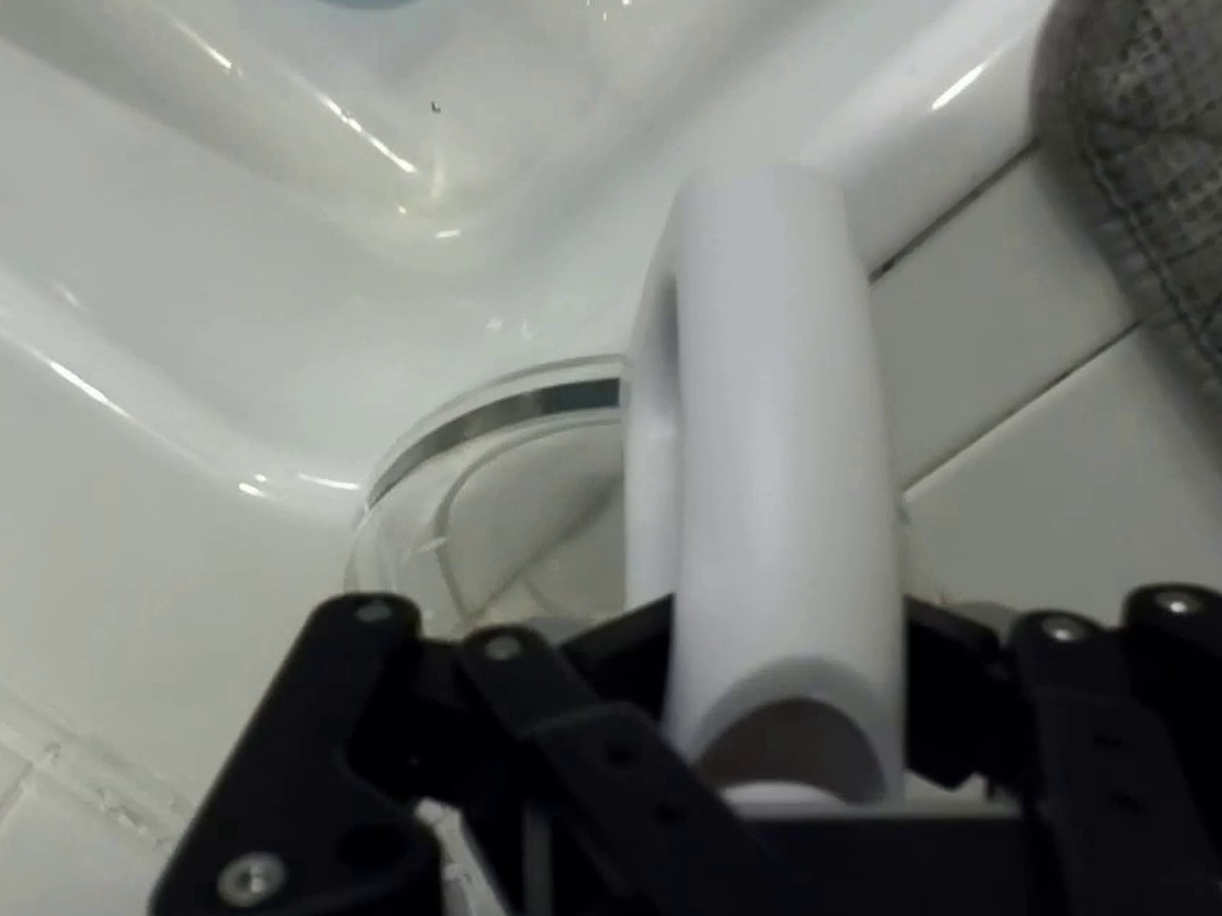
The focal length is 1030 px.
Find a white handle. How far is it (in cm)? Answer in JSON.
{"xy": [780, 461], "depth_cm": 13.9}
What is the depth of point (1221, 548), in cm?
28.9
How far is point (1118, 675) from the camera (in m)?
0.115
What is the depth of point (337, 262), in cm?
41.6
